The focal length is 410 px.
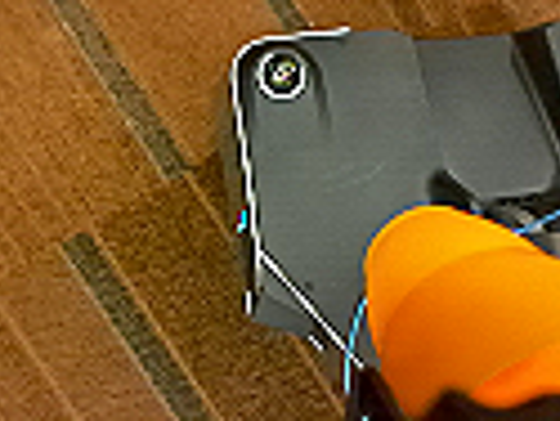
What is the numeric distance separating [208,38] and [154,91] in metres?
0.130

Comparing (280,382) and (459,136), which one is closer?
(459,136)

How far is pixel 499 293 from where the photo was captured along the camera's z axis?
121 mm

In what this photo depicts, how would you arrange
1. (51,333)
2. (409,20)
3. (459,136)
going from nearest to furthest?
(459,136) < (51,333) < (409,20)

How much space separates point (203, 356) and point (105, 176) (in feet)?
1.089

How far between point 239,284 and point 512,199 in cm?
43.6

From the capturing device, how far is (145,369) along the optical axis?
2.218 feet

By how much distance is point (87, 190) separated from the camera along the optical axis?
67.8cm

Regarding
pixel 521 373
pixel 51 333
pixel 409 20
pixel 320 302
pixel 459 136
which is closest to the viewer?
pixel 521 373

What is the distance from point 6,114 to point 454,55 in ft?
2.220

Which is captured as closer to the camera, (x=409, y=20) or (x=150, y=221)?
(x=150, y=221)

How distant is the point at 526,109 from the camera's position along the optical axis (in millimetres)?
515

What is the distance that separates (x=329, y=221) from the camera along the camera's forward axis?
43.3 cm

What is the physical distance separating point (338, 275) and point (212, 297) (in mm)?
323

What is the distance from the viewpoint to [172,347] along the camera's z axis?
68.0 cm

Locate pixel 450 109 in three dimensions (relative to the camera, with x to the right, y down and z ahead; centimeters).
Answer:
(21.8, -12.9, 50.2)

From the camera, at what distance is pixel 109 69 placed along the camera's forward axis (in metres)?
0.691

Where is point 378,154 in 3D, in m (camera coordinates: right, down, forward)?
(0.111, -0.063, 0.449)

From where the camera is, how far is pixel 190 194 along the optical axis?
689 millimetres

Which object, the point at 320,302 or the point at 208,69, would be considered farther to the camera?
the point at 208,69

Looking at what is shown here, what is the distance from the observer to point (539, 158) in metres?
0.500

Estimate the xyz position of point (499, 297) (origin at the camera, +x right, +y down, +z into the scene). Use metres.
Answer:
(0.067, 0.027, 0.118)

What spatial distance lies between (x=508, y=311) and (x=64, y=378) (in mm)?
722
